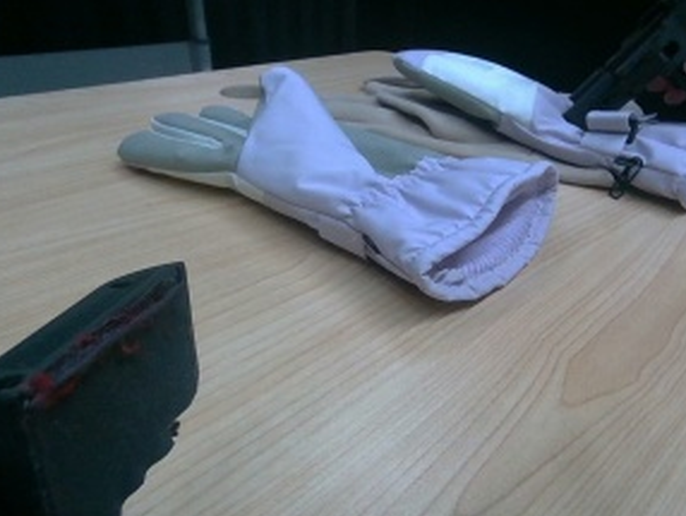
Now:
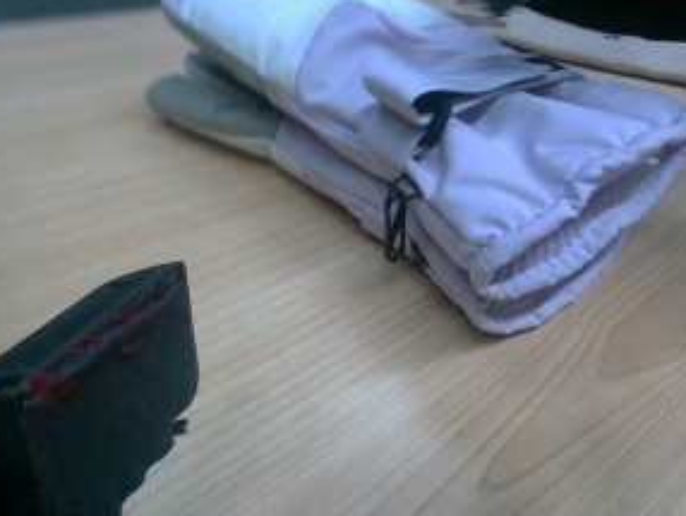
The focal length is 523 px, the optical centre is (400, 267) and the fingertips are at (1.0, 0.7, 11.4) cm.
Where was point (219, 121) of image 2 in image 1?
[185, 162]
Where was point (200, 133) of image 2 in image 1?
[168, 179]
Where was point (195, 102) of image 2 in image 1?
[163, 149]
